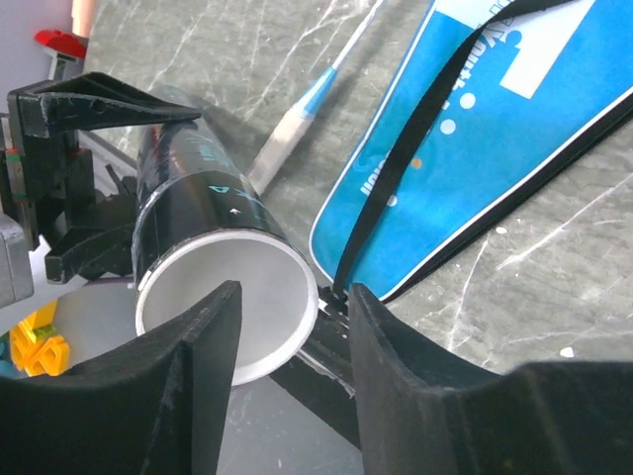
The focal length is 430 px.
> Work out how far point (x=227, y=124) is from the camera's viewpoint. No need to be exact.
About 19 in.
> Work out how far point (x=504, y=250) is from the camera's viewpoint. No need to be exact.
About 14 in.
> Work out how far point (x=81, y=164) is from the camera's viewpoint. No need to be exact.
About 12 in.
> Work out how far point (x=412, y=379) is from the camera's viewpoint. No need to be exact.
About 3 in.
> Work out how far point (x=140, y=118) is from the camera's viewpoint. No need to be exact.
About 11 in.
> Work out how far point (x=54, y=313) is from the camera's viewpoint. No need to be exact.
About 28 in.
